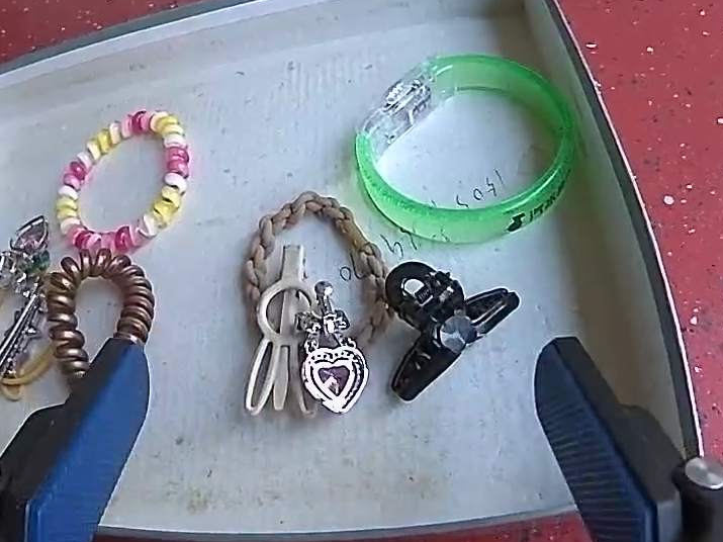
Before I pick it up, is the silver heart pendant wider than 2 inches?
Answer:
no
